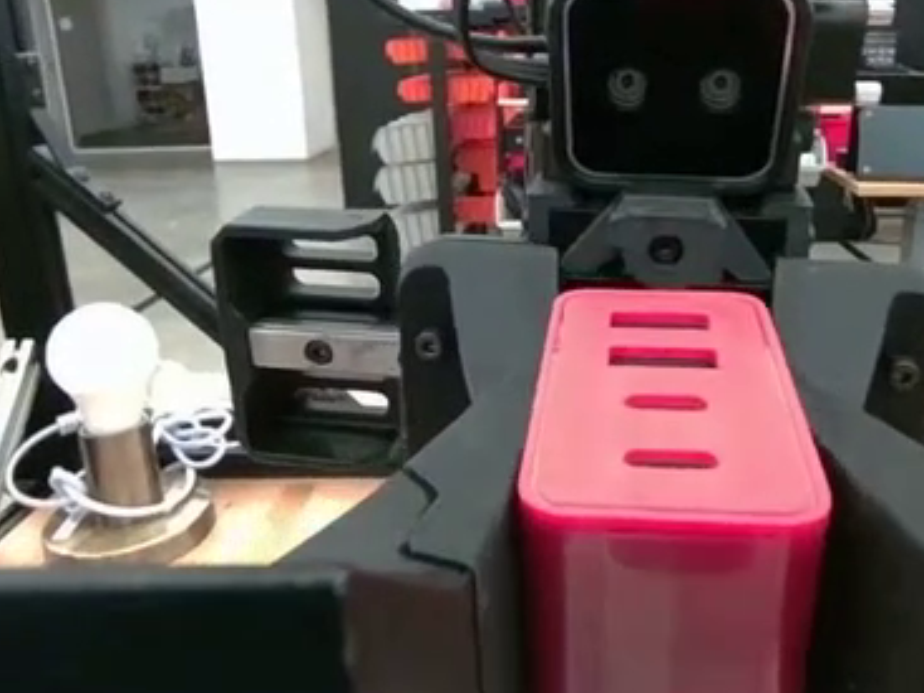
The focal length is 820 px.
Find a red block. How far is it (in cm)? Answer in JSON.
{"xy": [673, 480], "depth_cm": 7.0}
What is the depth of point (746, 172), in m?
0.169
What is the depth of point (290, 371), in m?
0.176
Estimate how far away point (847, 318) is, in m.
0.134
